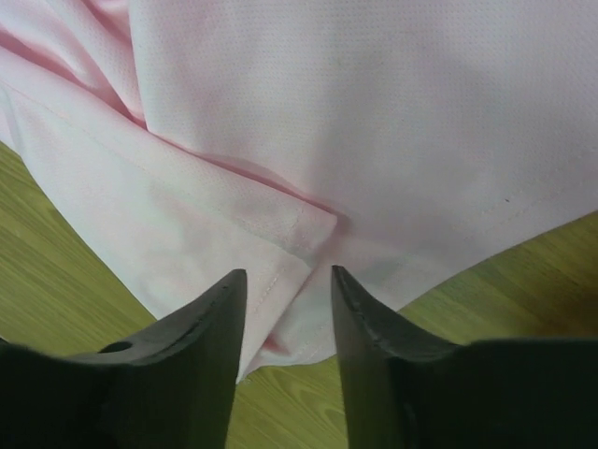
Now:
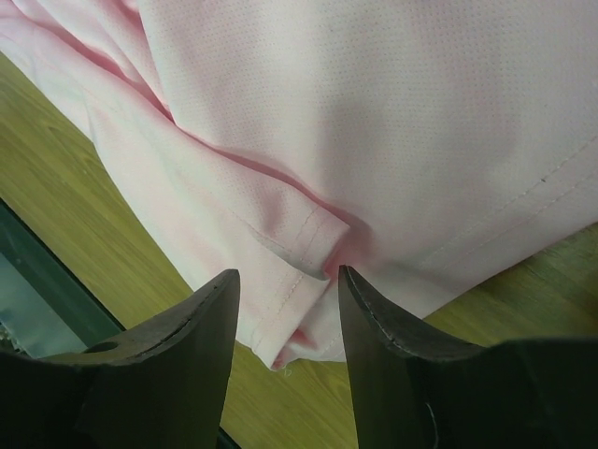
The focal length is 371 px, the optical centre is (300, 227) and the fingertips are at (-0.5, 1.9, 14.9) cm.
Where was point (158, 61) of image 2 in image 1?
[142, 71]
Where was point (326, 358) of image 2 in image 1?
[298, 362]
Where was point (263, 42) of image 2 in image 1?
[261, 65]
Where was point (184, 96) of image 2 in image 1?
[168, 106]
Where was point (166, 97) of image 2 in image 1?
[143, 105]
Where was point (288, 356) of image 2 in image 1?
[254, 364]
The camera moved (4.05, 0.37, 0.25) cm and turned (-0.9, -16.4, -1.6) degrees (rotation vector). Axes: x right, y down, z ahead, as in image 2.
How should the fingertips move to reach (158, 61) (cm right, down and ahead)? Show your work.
Match in image 1: (142, 71)
Lens distortion: small
Corrected for the turn = (142, 71) rotated by (0.9, 16.4, 1.6) degrees = (260, 73)
Disparity in x = 260 − 158 = 102 px
Pixels from centre = 260 − 300 = -40 px
Depth = (focal length × move right − pixels from centre × move ahead) / disparity = (371 × 4.05 − (-40) × 0.25) / 102 = (1502.55 − (-10)) / 102 = 1512.55 / 102 = 14.8 cm
Right of the camera ≈ -5.8 cm
Down from the camera ≈ -6.7 cm
From the fingertips = (right, down, depth) − fingertips = (-5.8, -6.7, 14.8) − (-0.5, 1.9, 14.9) = (-5.3, -8.6, -0.1) cm
Is that point where the fingertips would close? no
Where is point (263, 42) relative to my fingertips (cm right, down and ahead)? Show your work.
Match in image 1: (261, 65)
Lens distortion: small
Corrected for the turn = (261, 65) rotated by (0.9, 16.4, 1.6) degrees = (373, 56)
Disparity in x = 373 − 263 = 110 px
Pixels from centre = 373 − 300 = 73 px
Depth = (focal length × move right − pixels from centre × move ahead) / disparity = (371 × 4.05 − 73 × 0.25) / 110 = (1502.55 − 18.25) / 110 = 1484.3 / 110 = 13.5 cm
Right of the camera = (x − centre x) × depth / focal length = (263 − 300) × 13.5 / 371 = -1.3 cm
Down from the camera = (y − centre y) × depth / focal length = (42 − 227) × 13.5 / 371 = -6.7 cm
From the fingertips = (right, down, depth) − fingertips = (-1.3, -6.7, 13.5) − (-0.5, 1.9, 14.9) = (-0.8, -8.6, -1.4) cm
Is that point where the fingertips would close? no
